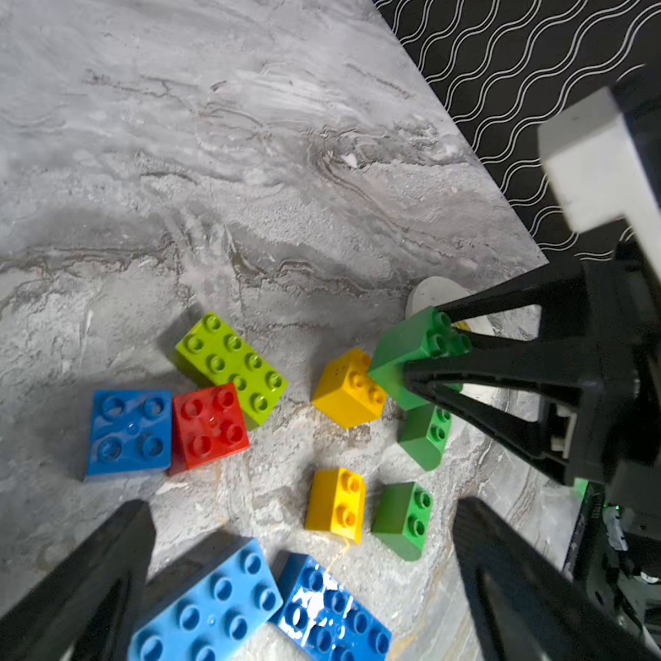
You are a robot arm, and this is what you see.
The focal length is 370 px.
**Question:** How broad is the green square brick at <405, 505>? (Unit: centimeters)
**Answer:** About 3.4 cm.

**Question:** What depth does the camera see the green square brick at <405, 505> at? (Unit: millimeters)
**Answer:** About 229 mm.

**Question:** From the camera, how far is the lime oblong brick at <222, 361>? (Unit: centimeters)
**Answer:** About 21.0 cm.

